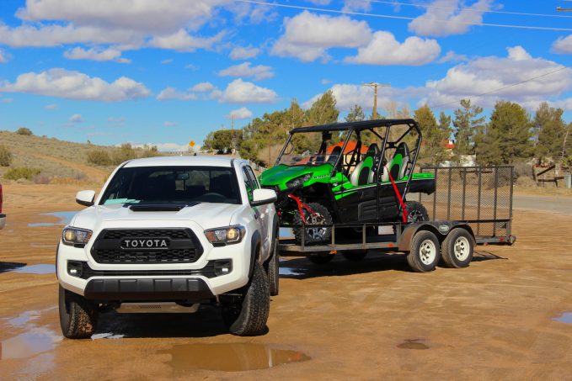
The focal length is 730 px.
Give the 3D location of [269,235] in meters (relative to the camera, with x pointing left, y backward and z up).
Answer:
(0.22, -9.63, -0.59)

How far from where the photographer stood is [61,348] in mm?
7457

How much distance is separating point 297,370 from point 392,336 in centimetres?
172

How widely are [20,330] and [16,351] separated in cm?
108

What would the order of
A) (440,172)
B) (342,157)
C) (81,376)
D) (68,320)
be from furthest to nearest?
(440,172) → (342,157) → (68,320) → (81,376)

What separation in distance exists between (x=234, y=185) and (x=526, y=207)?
84.3 feet

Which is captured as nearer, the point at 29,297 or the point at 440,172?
the point at 29,297

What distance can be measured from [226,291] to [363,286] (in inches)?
186

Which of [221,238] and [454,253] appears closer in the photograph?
[221,238]

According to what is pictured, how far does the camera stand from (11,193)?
39.8 meters

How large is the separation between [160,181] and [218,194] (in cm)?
76

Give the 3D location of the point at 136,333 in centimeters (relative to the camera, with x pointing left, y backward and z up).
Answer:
(168, -820, -160)

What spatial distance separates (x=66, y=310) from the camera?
25.1ft

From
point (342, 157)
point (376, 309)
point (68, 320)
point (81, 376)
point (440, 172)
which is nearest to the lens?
point (81, 376)

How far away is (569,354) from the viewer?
727 centimetres

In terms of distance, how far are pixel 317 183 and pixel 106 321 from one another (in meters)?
4.78

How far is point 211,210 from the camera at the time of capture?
773cm

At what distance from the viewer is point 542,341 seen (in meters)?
7.76

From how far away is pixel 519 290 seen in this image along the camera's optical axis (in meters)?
11.0

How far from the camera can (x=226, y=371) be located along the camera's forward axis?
661cm

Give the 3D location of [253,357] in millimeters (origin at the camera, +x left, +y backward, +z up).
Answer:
(312, -7125, -1623)

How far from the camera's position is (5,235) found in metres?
19.9

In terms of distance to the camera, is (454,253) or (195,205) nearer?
(195,205)
